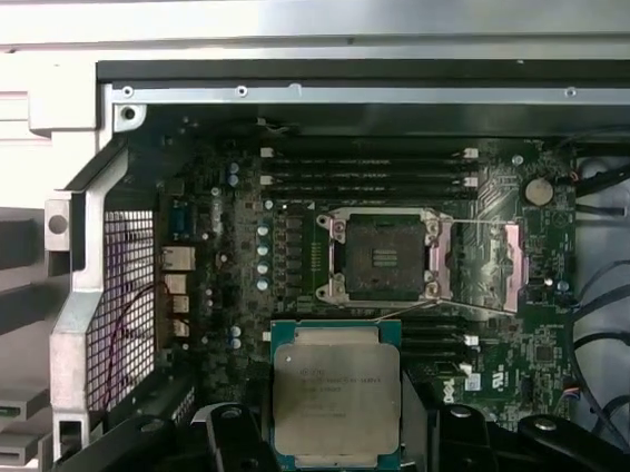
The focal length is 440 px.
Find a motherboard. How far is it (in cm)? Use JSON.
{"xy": [441, 237], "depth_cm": 32.8}
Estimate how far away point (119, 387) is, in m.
0.247
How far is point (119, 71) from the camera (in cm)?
19.1
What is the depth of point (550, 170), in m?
0.332
